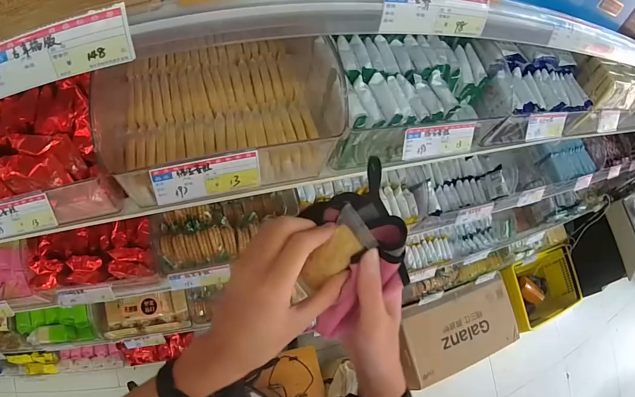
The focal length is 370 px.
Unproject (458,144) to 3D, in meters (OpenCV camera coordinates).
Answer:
(0.176, -0.067, 0.430)

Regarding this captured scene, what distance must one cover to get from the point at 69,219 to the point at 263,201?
1.320ft

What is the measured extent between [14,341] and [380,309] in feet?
3.19

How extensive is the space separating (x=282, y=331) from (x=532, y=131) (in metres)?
0.45

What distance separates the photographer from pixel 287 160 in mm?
420

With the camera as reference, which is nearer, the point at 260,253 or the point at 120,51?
the point at 120,51

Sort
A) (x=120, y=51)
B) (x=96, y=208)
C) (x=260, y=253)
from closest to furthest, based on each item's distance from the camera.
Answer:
(x=120, y=51) < (x=260, y=253) < (x=96, y=208)

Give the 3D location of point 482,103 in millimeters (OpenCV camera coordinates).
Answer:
(254, -142, 505)

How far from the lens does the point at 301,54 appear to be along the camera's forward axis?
1.583 feet

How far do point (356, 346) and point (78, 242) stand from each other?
485mm

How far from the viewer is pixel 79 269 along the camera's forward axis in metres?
0.50

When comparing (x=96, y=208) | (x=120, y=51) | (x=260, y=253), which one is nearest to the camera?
(x=120, y=51)

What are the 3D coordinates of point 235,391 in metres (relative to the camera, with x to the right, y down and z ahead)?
(-0.076, 0.192, 0.323)

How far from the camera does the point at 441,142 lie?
0.42m

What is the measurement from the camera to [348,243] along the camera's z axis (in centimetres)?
30.7

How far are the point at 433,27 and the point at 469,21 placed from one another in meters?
0.04

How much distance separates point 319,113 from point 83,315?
724mm

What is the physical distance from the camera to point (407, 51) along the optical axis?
430 mm

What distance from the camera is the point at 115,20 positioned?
17.5 centimetres

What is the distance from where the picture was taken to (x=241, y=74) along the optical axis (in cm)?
45.8

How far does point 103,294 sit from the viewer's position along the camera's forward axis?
0.53 meters
